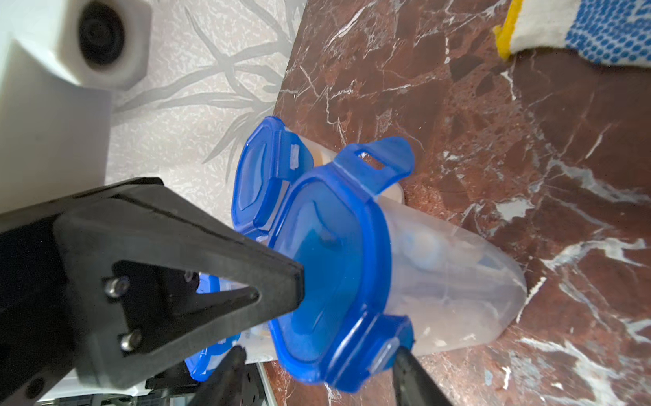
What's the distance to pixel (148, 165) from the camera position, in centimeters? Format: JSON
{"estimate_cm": 59.2}
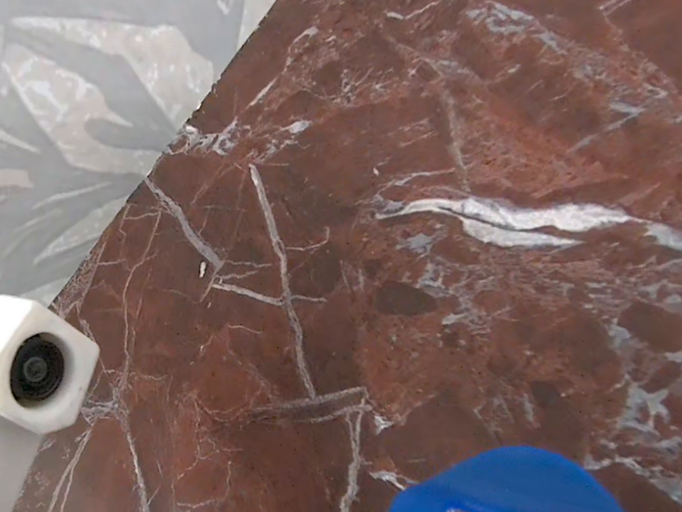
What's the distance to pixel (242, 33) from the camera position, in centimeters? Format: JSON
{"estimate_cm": 48.3}
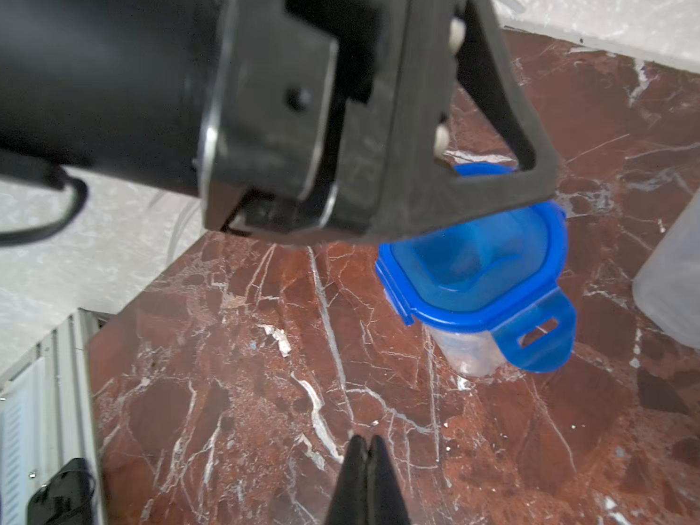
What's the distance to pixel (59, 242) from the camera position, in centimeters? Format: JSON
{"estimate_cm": 44.0}
